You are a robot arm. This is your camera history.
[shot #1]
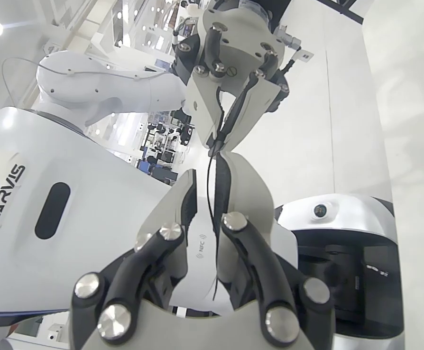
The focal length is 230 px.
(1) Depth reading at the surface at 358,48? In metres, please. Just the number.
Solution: 1.40
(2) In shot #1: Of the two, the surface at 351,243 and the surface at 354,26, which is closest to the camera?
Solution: surface at 351,243
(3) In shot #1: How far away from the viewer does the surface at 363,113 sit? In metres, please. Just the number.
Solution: 1.26
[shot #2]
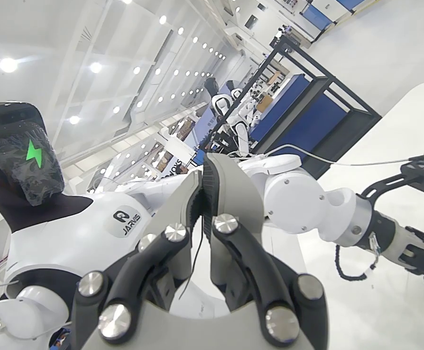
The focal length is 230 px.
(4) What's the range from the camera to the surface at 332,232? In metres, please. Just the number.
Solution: 0.31
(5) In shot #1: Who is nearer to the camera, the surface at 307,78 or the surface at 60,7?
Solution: surface at 307,78
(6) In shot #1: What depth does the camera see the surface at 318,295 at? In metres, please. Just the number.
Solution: 0.07
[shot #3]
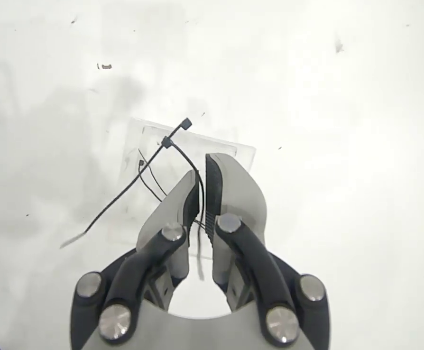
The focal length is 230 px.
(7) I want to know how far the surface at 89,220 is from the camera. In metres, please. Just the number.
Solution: 0.20
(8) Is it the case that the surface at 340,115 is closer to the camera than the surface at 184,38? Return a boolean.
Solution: False
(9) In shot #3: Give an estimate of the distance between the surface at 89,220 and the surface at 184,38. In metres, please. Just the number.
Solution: 0.18
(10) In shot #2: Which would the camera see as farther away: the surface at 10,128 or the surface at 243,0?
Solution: surface at 243,0
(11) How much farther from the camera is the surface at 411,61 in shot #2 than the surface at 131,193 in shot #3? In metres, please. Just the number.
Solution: 1.76
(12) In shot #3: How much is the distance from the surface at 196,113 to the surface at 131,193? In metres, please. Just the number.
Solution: 0.09
